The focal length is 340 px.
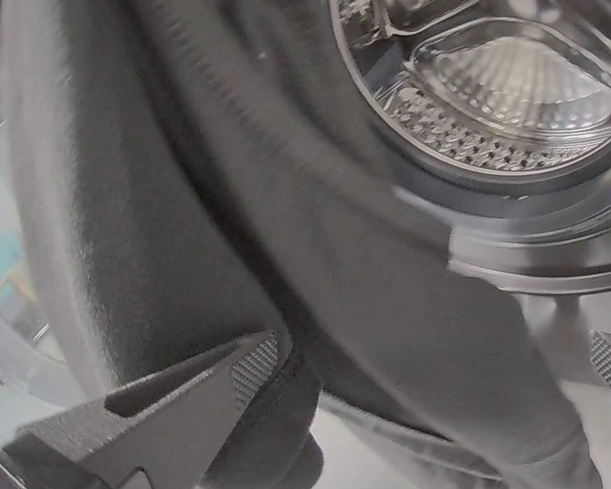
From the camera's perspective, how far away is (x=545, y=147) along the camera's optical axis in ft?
1.299

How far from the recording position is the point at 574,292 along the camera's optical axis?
0.237m

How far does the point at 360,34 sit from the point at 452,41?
5.95 inches

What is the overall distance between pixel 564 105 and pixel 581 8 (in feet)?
0.483

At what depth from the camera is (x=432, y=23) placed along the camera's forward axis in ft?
1.399

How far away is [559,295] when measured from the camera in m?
0.253

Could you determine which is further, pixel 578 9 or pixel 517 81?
pixel 517 81

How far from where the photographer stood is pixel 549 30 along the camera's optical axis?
0.306 metres

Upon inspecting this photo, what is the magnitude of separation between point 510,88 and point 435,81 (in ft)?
0.454

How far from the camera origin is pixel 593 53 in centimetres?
28.2

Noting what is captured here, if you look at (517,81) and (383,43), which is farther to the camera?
(383,43)

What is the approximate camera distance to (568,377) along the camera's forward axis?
362 mm

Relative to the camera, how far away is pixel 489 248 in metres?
0.278

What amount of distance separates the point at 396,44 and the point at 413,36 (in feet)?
0.108

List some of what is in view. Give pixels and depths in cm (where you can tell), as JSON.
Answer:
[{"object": "drum", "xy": [503, 43], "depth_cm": 37.1}, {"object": "hanging cloth", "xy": [190, 189]}]

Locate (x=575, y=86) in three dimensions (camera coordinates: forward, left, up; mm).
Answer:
(332, -367, 213)

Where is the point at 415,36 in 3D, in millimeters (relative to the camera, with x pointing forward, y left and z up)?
(466, -163, 340)

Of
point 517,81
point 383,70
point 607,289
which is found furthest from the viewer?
point 383,70
